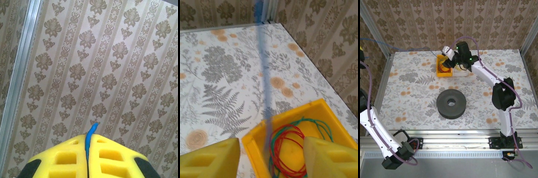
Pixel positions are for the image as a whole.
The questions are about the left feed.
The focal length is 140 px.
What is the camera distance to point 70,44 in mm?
573

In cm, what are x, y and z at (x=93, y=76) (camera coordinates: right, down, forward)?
(1.7, -5.4, 60.8)

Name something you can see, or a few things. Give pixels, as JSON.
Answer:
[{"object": "blue cable", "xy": [93, 129]}]

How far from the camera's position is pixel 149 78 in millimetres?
633

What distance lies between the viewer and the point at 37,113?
618 millimetres

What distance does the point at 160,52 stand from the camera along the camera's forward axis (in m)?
0.614

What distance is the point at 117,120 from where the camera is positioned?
0.660m

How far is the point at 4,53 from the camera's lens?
0.434 meters

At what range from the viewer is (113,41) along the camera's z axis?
23.12 inches

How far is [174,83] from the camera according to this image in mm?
648

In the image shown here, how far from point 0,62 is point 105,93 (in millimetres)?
407

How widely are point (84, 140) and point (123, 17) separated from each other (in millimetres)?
596

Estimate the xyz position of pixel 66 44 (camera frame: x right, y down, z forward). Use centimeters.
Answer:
(-8.8, -17.6, 57.2)

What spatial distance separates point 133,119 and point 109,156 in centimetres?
63.3

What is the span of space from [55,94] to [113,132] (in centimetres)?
31.7

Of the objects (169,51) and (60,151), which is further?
(169,51)

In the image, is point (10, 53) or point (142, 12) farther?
point (142, 12)

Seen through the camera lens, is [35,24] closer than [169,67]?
Yes
